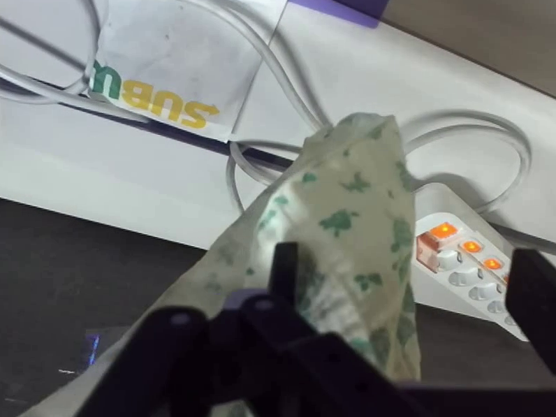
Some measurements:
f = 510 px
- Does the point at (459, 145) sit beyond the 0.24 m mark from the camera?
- yes
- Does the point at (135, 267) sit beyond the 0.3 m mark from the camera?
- yes
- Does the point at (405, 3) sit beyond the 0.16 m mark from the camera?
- yes
